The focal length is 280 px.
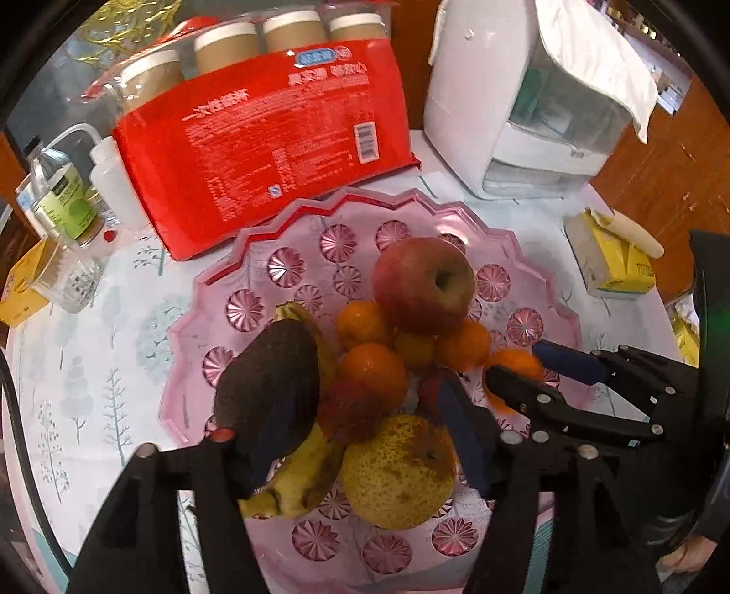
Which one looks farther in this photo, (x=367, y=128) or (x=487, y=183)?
(x=487, y=183)

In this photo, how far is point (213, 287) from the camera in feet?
0.533

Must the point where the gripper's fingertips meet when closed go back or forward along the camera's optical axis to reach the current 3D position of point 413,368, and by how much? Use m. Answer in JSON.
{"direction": "forward", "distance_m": 0.059}

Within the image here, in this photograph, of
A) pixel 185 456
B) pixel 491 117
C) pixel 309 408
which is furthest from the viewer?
pixel 491 117

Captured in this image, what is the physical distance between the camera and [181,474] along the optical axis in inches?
2.46

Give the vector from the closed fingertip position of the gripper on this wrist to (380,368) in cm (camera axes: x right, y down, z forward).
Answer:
(1.0, -0.1, 2.6)

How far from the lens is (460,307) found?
0.159m

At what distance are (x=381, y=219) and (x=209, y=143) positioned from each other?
15.1 centimetres

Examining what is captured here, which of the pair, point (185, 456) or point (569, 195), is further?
point (569, 195)

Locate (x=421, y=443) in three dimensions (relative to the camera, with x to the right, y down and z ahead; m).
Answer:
(0.030, 0.070, 0.134)

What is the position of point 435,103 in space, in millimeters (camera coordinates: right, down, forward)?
(88, -249, 266)

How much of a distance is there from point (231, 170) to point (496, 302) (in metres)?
0.236

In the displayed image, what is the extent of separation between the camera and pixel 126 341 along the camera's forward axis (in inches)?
7.95

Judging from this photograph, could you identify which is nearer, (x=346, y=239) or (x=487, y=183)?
(x=346, y=239)

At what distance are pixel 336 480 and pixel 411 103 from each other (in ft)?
1.467

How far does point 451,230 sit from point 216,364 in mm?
191

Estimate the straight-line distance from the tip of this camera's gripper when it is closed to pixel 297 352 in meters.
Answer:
0.037

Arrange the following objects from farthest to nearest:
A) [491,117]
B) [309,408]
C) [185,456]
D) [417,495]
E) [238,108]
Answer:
[491,117]
[238,108]
[309,408]
[417,495]
[185,456]

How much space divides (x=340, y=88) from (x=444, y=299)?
200 millimetres

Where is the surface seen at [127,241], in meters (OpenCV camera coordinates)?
(-0.297, -0.085, 0.252)

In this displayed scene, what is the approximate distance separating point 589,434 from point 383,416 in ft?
0.352

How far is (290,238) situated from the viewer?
0.627 ft

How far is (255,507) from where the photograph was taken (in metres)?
0.102

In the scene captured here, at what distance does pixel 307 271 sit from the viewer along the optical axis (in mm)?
203

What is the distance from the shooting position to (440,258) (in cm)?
15.6

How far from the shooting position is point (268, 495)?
0.366ft

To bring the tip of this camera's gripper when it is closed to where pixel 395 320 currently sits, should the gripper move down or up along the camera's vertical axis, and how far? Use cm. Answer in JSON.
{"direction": "up", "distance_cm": 2.8}
